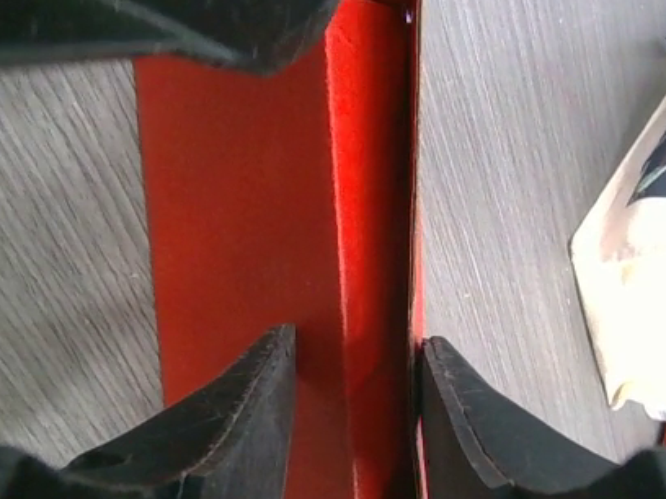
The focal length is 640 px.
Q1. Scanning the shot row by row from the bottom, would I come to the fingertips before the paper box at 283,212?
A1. yes

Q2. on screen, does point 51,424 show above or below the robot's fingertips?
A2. below

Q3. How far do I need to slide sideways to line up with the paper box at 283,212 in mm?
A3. 16 left

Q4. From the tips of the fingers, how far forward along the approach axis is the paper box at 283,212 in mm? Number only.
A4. 22

